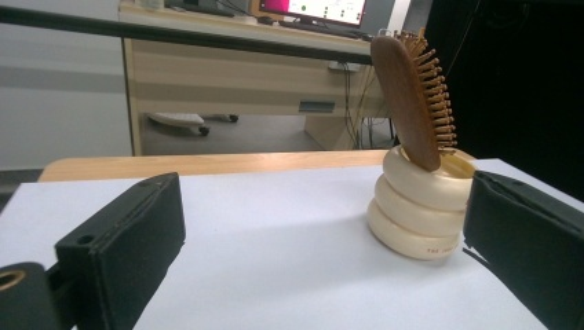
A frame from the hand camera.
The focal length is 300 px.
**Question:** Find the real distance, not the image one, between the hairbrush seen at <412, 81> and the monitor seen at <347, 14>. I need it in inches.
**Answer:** Approximately 68.3 in.

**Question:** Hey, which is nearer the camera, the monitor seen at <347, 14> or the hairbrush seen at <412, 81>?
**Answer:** The hairbrush.

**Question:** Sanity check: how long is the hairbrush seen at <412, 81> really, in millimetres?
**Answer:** Approximately 121 mm.

